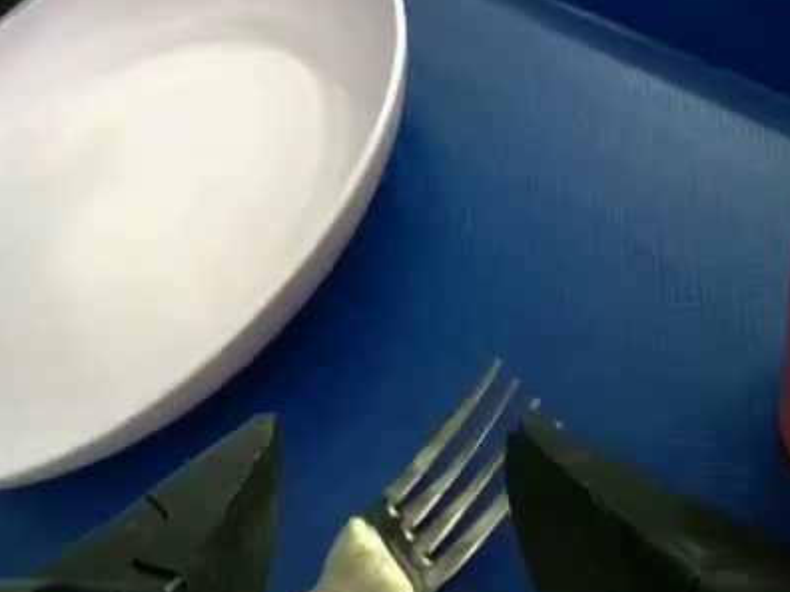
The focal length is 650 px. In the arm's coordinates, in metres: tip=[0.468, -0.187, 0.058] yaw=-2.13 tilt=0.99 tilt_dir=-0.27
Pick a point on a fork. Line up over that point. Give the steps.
Fork: at (392, 565)
Going straight down, the gripper lands at: (477, 526)
Error right in the picture ~ -0.020 m
Error up in the picture ~ -0.008 m
Picture right, in the arm's axes = (cos(yaw), sin(yaw)) = (cos(-2.13), sin(-2.13)) = (-0.531, -0.848)
Picture up, in the arm's axes = (-sin(yaw), cos(yaw)) = (0.848, -0.531)
Move = error right * picture right + error up * picture up = -0.020 * (-0.531, -0.848) + (-0.008) * (0.848, -0.531) = (0.004, 0.021) m
Target = tip + move = (0.468, -0.187) + (0.004, 0.021) = (0.472, -0.166) m
Distance to move = sqrt(0.004**2 + 0.021**2) = 0.021 m
Lined up before moving (within 0.02 m)? 0.021 >= 0.02, so no
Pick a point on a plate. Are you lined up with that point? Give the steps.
Plate: at (98, 216)
Going straight down, the gripper lands at: (477, 526)
Error right in the picture ~ -0.130 m
Error up in the picture ~ 0.130 m
Picture right, in the arm's axes = (cos(yaw), sin(yaw)) = (cos(-2.13), sin(-2.13)) = (-0.531, -0.848)
Picture up, in the arm's axes = (-sin(yaw), cos(yaw)) = (0.848, -0.531)
Move = error right * picture right + error up * picture up = -0.130 * (-0.531, -0.848) + 0.130 * (0.848, -0.531) = (0.179, 0.041) m
Target = tip + move = (0.468, -0.187) + (0.179, 0.041) = (0.647, -0.146) m
Distance to move = sqrt(0.179**2 + 0.041**2) = 0.184 m
Lined up (within 0.02 m)? 0.184 >= 0.02, so no
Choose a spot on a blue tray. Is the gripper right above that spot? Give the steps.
Blue tray: at (573, 244)
Going straight down, the gripper lands at: (477, 526)
Error right in the picture ~ 0.034 m
Error up in the picture ~ 0.070 m
Picture right, in the arm's axes = (cos(yaw), sin(yaw)) = (cos(-2.13), sin(-2.13)) = (-0.531, -0.848)
Picture up, in the arm's axes = (-sin(yaw), cos(yaw)) = (0.848, -0.531)
Move = error right * picture right + error up * picture up = 0.034 * (-0.531, -0.848) + 0.070 * (0.848, -0.531) = (0.041, -0.066) m
Target = tip + move = (0.468, -0.187) + (0.041, -0.066) = (0.509, -0.253) m
Distance to move = sqrt(0.041**2 + (-0.066)**2) = 0.078 m
Lined up (within 0.02 m)? 0.078 >= 0.02, so no
